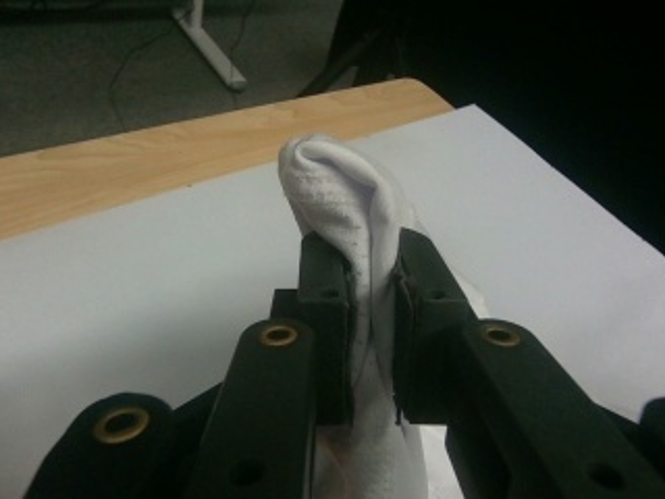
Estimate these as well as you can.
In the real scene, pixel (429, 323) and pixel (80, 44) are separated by 173.4 centimeters, point to point.
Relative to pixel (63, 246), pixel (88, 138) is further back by 91.1 centimeters.
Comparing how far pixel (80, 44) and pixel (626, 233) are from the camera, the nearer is pixel (626, 233).
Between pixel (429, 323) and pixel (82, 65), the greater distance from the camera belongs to pixel (82, 65).
